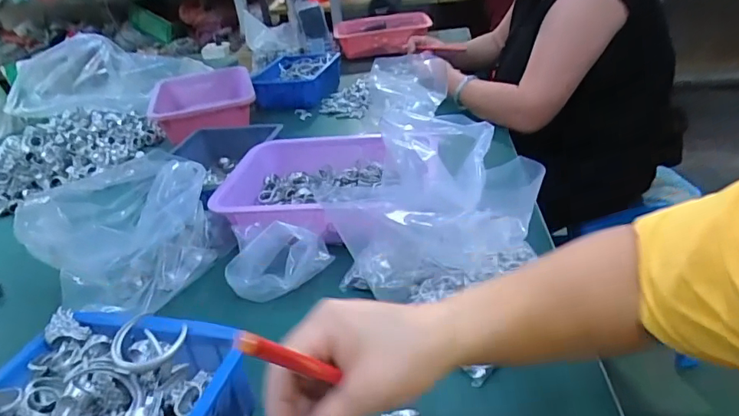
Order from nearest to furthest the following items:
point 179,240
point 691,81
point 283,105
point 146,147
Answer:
point 179,240
point 146,147
point 283,105
point 691,81

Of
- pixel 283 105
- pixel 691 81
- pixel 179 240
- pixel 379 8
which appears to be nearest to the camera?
pixel 179 240

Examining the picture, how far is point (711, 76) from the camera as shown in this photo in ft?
7.209

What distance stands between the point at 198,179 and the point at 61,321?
0.268m

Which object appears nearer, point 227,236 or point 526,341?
point 526,341

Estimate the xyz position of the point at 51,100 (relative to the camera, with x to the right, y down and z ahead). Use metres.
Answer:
(-0.796, -0.270, 1.189)

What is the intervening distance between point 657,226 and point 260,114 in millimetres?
1015

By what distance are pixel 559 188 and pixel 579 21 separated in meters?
0.386

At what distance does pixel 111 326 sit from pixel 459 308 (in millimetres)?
337

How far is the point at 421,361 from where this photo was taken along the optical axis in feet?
0.876

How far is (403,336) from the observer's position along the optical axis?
26.2 cm

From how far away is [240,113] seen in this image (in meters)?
1.012

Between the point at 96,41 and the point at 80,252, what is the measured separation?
3.168 feet

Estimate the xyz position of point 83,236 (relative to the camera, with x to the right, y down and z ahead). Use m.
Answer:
(-0.339, 0.033, 0.562)

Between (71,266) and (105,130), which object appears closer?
(71,266)

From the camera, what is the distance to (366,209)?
0.588 metres

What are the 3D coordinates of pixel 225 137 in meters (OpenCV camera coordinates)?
(-0.272, -0.134, 0.898)

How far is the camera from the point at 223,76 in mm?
1213

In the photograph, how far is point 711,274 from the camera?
10.18 inches

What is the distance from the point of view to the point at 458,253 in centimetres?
53.9

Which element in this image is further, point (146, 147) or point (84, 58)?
point (84, 58)

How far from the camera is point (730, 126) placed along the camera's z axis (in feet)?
6.035

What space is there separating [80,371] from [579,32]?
0.830 meters
